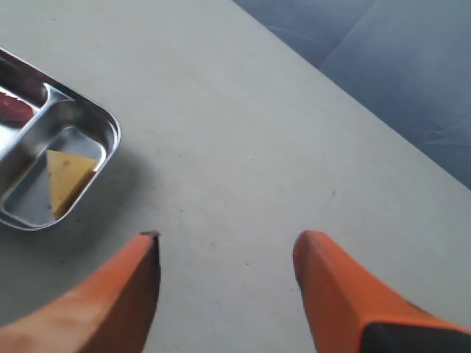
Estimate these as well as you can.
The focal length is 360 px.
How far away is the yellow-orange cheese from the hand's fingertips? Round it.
About 0.32 meters.
